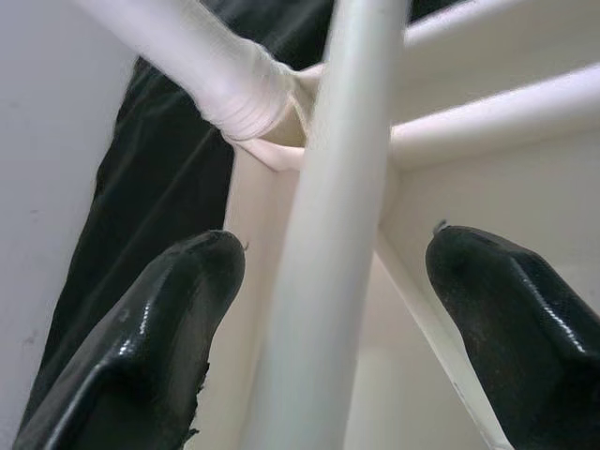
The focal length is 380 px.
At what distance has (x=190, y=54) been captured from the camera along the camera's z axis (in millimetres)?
182

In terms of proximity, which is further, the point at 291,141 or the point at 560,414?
the point at 291,141

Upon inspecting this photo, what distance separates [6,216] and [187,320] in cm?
42.8

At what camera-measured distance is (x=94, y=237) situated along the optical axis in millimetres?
418

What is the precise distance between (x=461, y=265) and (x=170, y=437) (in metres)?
0.067

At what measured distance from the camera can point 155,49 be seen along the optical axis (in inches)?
6.99

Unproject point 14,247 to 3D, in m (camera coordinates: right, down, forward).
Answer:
(-0.295, 0.025, 0.385)

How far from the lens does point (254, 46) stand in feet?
0.677

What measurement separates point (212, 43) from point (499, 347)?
177 mm

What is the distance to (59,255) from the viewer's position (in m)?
0.416

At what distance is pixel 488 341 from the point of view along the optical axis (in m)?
0.077

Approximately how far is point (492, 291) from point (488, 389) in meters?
0.020

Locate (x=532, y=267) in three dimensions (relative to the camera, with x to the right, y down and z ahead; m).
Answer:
(0.040, 0.008, 0.066)

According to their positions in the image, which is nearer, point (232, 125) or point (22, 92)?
point (232, 125)

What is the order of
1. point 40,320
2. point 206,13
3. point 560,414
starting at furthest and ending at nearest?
point 40,320
point 206,13
point 560,414

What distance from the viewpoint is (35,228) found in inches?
15.90

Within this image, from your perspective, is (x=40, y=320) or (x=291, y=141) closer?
(x=291, y=141)

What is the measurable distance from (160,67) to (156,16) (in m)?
0.026

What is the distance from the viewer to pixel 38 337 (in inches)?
15.01

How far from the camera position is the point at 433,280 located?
0.325ft

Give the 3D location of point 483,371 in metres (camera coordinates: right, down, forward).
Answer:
(0.037, 0.031, 0.078)

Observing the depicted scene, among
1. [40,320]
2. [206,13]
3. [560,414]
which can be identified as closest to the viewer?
[560,414]

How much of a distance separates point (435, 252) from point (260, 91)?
0.472 feet
